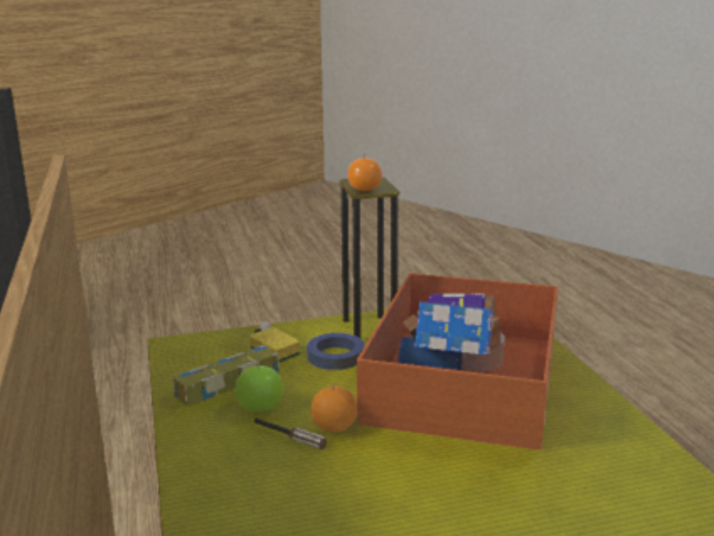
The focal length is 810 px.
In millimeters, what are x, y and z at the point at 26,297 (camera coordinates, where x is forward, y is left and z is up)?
(881, 358, -33)

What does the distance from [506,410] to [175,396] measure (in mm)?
580

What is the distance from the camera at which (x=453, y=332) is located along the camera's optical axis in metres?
1.385

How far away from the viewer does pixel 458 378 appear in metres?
1.277

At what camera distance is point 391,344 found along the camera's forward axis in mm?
1543

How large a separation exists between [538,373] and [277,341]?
50.1cm

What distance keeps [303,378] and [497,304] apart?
1.396 feet

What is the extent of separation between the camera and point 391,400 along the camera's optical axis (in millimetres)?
1324

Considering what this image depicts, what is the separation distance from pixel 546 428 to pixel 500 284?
368 millimetres

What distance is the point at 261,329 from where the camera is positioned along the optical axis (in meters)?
1.666

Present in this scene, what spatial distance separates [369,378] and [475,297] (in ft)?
1.103

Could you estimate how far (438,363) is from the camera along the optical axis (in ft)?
4.746

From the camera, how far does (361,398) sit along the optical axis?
1.339 m

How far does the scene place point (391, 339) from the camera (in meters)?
1.539

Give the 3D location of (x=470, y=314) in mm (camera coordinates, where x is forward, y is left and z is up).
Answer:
(1381, -194, -80)

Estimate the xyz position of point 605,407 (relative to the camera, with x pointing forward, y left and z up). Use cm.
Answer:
(140.2, -42.8, -24.0)

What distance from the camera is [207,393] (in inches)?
56.61
